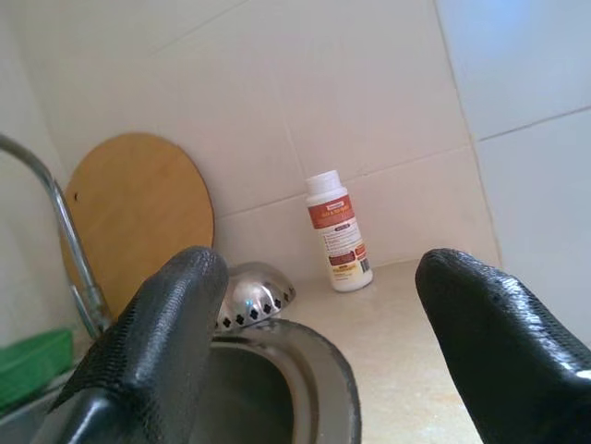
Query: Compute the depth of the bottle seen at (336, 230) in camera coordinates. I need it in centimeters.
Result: approx. 41.5 centimeters
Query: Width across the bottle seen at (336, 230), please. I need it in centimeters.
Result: approx. 4.3 centimeters
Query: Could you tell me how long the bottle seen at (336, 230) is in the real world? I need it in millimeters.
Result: approx. 135 millimeters
